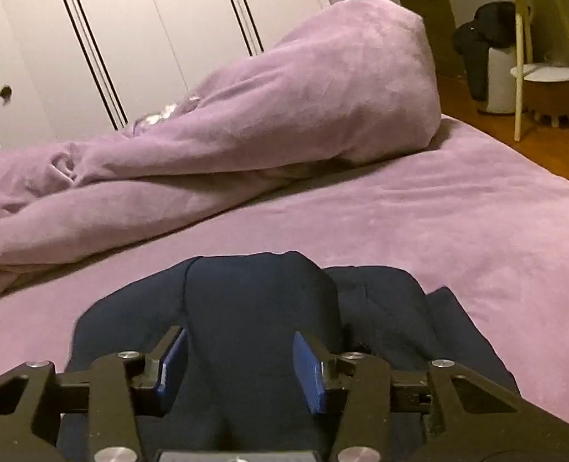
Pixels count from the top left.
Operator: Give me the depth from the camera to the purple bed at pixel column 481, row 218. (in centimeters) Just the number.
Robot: 41.6
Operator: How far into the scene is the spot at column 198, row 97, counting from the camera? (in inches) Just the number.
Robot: 39.2
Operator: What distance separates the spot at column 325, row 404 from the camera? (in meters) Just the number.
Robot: 0.087
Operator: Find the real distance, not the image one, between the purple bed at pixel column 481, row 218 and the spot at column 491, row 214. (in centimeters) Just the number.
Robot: 1.3
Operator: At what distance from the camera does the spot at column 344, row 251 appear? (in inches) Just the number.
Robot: 17.8
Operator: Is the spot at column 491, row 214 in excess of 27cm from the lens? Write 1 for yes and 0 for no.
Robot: 1
